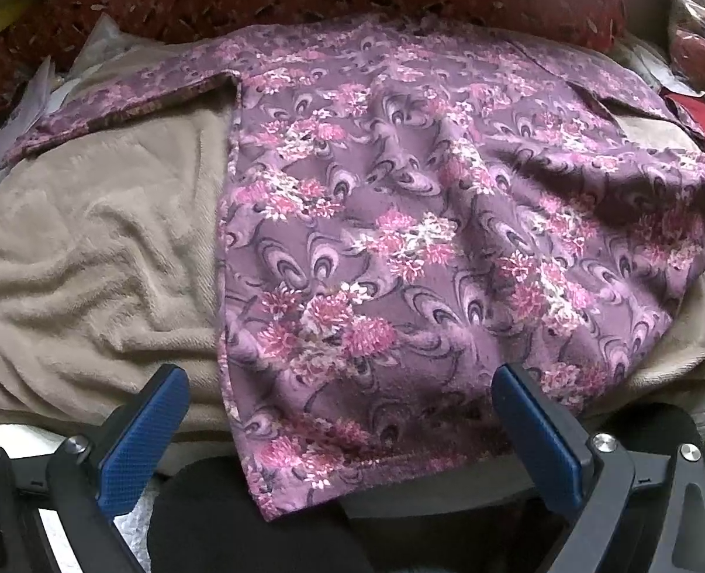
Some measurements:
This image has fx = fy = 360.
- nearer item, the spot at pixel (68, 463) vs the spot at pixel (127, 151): The spot at pixel (68, 463).
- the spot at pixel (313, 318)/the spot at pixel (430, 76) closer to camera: The spot at pixel (313, 318).
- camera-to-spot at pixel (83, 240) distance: 22.9 cm.
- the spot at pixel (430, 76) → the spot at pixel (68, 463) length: 40.0 cm.
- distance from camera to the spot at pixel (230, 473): 18.9 cm.
